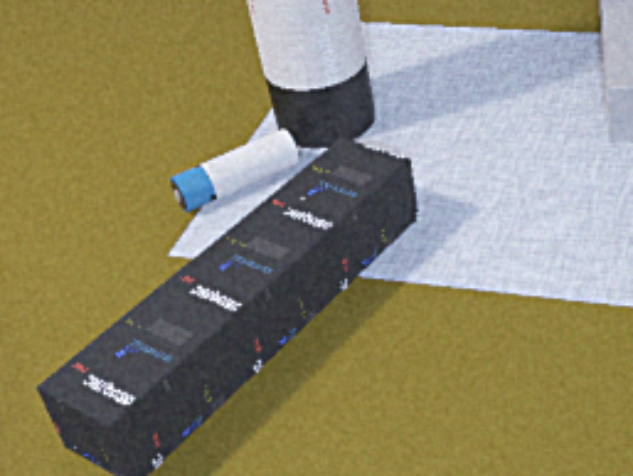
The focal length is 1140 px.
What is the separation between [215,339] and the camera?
501 millimetres

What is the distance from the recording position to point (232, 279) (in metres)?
0.525

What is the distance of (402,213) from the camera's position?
23.13 inches

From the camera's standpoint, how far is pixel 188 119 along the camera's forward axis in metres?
0.722

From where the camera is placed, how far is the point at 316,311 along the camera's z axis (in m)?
0.554

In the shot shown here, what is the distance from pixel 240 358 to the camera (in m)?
0.518

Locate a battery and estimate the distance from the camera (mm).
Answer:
[235,171], 638 mm

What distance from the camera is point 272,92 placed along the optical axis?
666 mm
